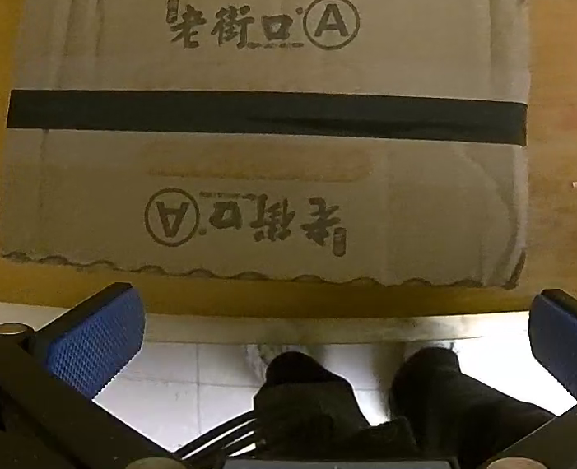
* **depth to pixel (74, 5):** 24.9 centimetres
* **farther item, pixel (331, 174) vs pixel (200, 331):** pixel (200, 331)
* **pixel (27, 2) depth (from camera):** 25.0 centimetres
* **pixel (356, 16) observed depth:** 23.5 centimetres
* **Distance (pixel (200, 331), pixel (74, 5)):** 18.3 centimetres
* **estimated depth of pixel (170, 196):** 24.5 centimetres
* **depth reading for pixel (251, 151):** 24.1 centimetres
